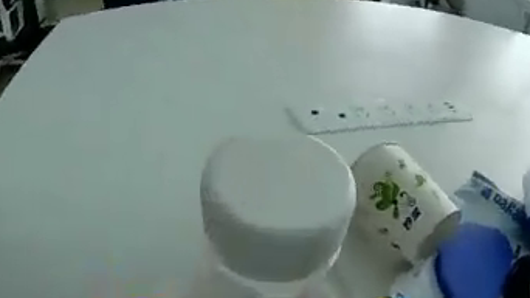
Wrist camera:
Operator: Teleop here, how wide is the white cap so I can set the jaws? (Unit: cm)
Robot: Approximately 2.9 centimetres.
Operator: What's the distance to the white cap from the camera position? (Unit: cm)
Robot: 6.0 centimetres from the camera.
Operator: How far is the white power strip at pixel (315, 120) to the white cap at pixel (278, 197)? (Unit: cm)
Robot: The distance is about 33.5 centimetres.
